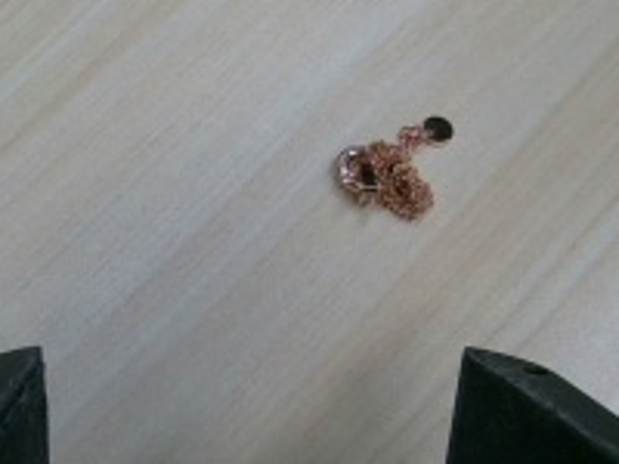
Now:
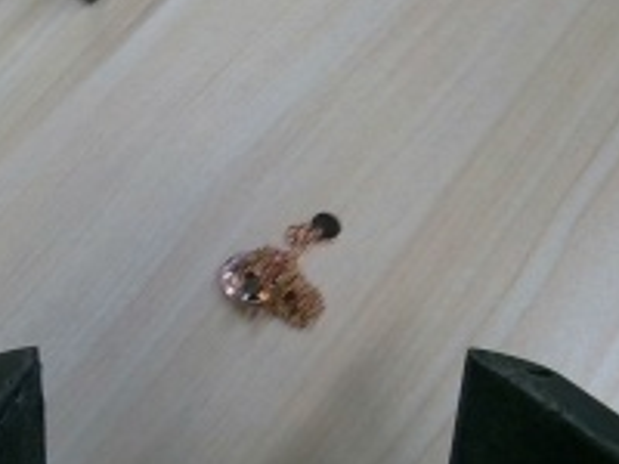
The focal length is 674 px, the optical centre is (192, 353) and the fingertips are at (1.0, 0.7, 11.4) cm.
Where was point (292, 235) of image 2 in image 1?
[404, 135]
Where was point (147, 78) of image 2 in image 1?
out of view
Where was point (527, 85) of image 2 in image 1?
out of view
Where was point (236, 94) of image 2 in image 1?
[358, 2]
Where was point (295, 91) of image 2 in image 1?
[415, 3]
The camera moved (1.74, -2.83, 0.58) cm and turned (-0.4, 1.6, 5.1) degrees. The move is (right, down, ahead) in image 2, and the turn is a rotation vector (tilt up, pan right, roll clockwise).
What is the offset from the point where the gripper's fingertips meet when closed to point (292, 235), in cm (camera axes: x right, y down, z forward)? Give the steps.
Same point in image 1: (404, 135)
Lens distortion: small
Corrected for the turn = (404, 135) rotated by (0.4, -1.6, -5.1) degrees = (364, 114)
Parallax in y = 114 - 235 = -121 px
Pixels from centre = 114 - 353 = -239 px
Depth = (focal length * move down - pixels from centre * move ahead) / parallax = (674 * (-2.83) - (-239) * 0.58) / (-121) = (-1907.42 - (-138.62)) / (-121) = -1768.8 / (-121) = 14.6 cm
Right of the camera = (x - centre x) * depth / focal length = (292 - 192) * 14.6 / 674 = 2.2 cm
Down from the camera = (y - centre y) * depth / focal length = (235 - 353) * 14.6 / 674 = -2.6 cm
From the fingertips = (right, down, depth) - fingertips = (2.2, -2.6, 14.6) - (1.0, 0.7, 11.4) = (1.2, -3.3, 3.2) cm
Between the fingers? no
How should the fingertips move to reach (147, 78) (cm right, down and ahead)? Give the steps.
Same point in image 1: out of view, so can't triangulate
Estimated depth: about 15.6 cm
Right of the camera = (x - centre x) * depth / focal length = (147 - 192) * 15.6 / 674 = -1.0 cm
Down from the camera = (y - centre y) * depth / focal length = (78 - 353) * 15.6 / 674 = -6.4 cm
From the fingertips = (right, down, depth) - fingertips = (-1.0, -6.4, 15.6) - (1.0, 0.7, 11.4) = (-2.0, -7.1, 4.2) cm
Between the fingers? no
